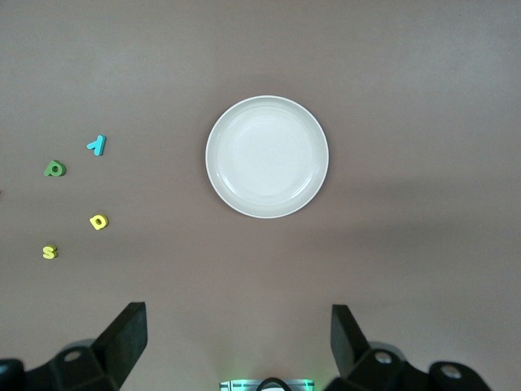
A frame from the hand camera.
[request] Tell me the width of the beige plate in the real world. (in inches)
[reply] 7.9 inches
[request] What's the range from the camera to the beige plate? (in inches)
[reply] 20.8 inches
